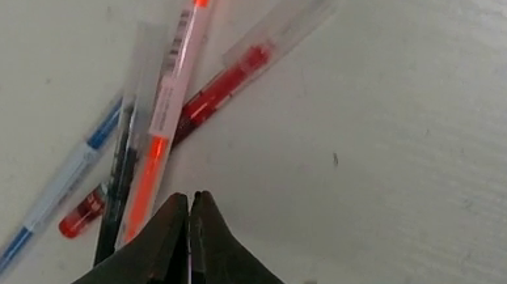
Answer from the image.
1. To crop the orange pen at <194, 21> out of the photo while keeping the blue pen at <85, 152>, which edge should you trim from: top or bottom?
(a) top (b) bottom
a
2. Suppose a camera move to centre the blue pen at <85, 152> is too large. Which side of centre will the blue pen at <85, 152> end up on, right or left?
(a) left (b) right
b
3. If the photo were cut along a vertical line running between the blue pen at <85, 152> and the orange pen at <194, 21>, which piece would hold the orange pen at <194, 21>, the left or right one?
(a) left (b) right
b
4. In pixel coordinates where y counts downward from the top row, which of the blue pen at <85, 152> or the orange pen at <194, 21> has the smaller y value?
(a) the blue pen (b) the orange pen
b
